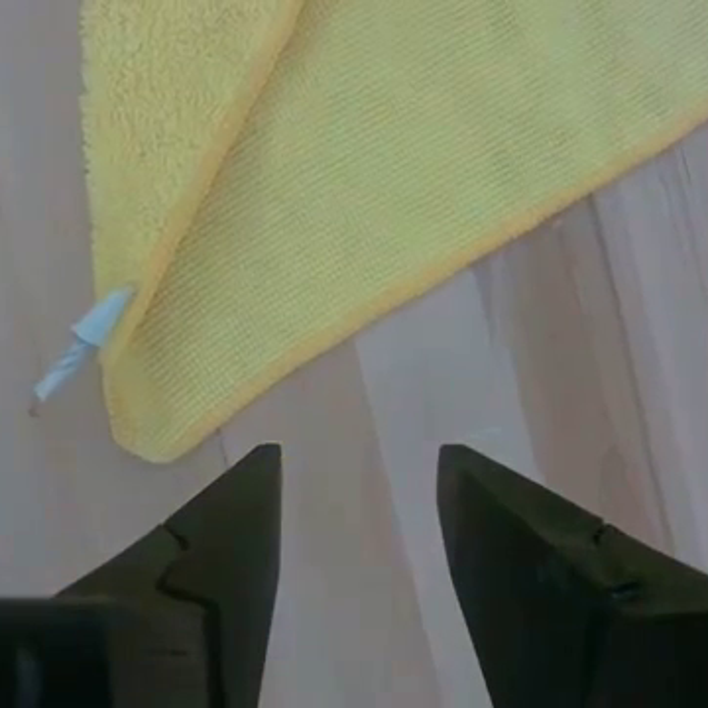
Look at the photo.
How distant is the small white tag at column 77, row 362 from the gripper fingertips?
It's 0.10 metres.
